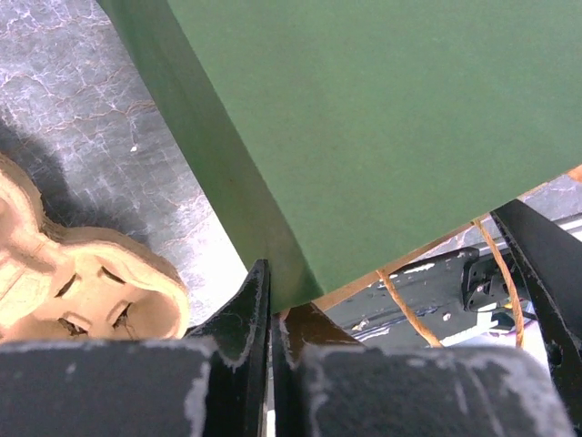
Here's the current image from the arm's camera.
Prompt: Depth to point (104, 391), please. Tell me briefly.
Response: I'd say 3.0 centimeters.

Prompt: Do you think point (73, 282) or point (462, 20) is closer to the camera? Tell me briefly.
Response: Point (462, 20) is closer.

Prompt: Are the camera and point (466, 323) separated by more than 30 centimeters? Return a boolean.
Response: True

